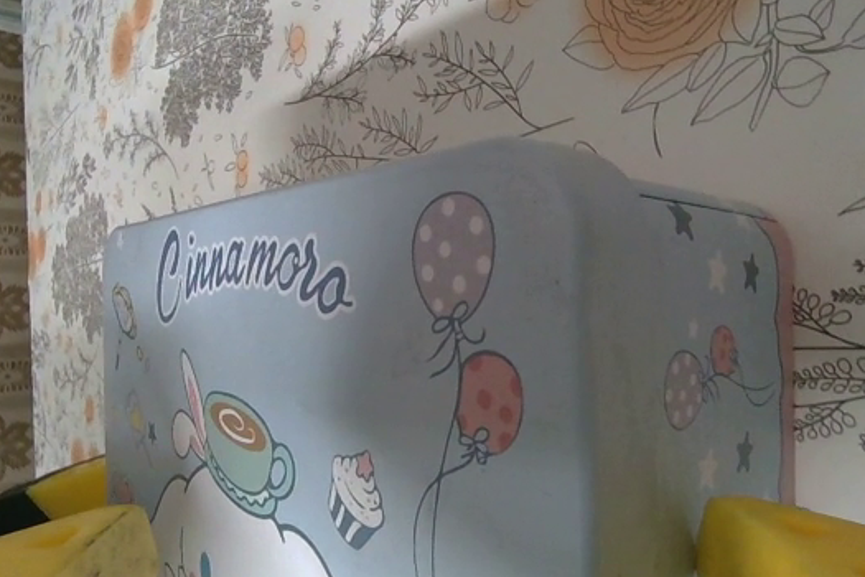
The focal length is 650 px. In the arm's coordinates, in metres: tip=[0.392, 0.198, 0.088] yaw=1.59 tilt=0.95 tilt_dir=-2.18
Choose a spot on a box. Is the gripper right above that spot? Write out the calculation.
Box: at (434, 401)
Spot straight below the gripper: (426, 531)
Error right in the image ≈ 0.007 m
Error up in the image ≈ 0.019 m
Image right, in the arm's axes = (cos(yaw), sin(yaw)) = (cos(1.59), sin(1.59)) = (-0.019, 1.000)
Image up, in the arm's axes = (-sin(yaw), cos(yaw)) = (-1.000, -0.019)
Move = error right × image right + error up × image up = 0.007 × (-0.019, 1.000) + 0.019 × (-1.000, -0.019) = (-0.019, 0.007) m
New position = tip + move = (0.392, 0.198) + (-0.019, 0.007) = (0.373, 0.205) m
Length of the move = √((-0.019)² + 0.007²) = 0.02025 m
Lined up (within 0.02 m)? 0.02025 ≥ 0.02, so no
